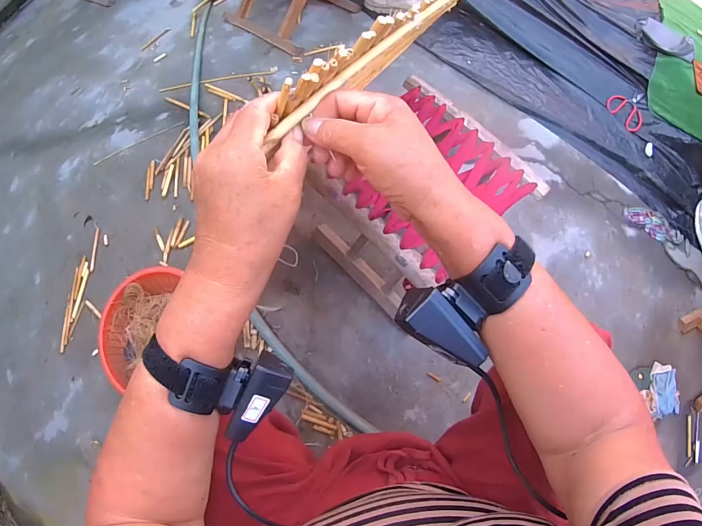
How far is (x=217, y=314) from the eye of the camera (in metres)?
0.238

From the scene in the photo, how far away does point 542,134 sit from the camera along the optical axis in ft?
3.051

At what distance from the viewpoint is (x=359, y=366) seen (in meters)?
0.767

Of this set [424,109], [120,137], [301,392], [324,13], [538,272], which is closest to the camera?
[538,272]

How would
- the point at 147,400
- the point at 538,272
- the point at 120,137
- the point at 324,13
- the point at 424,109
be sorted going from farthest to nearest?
the point at 324,13 → the point at 120,137 → the point at 424,109 → the point at 538,272 → the point at 147,400

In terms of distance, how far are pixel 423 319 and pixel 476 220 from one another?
0.072m

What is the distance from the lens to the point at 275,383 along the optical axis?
272mm

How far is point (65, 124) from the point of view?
3.287 ft

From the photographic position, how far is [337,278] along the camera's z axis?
31.66 inches

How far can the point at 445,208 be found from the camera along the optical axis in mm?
248

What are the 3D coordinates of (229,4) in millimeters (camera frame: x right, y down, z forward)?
(-386, -867, 1100)

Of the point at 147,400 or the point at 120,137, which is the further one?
the point at 120,137

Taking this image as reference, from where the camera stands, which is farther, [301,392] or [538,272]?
[301,392]

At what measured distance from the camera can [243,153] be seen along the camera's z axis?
227 mm

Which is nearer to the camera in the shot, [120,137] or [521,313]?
[521,313]

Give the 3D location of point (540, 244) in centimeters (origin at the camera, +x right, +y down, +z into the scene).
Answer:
(42.3, -4.4, 83.4)

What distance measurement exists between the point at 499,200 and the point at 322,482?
1.465 feet

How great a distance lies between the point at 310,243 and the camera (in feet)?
2.753

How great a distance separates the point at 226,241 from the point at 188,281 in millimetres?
40

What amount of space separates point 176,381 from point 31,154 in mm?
1267

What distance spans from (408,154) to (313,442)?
643 mm

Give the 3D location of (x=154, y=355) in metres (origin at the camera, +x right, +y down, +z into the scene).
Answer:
(-0.129, 0.060, 0.238)

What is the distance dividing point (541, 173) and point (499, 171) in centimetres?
41.1
